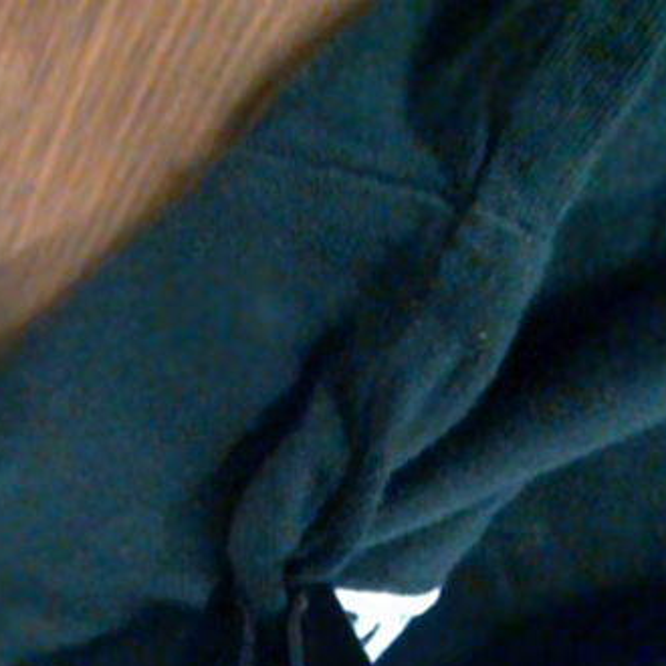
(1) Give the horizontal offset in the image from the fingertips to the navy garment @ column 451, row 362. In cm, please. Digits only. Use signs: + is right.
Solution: +2.6
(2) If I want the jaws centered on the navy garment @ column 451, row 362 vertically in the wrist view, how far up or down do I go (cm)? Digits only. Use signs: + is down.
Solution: -3.1
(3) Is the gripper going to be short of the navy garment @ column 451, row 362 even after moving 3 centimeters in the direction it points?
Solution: No
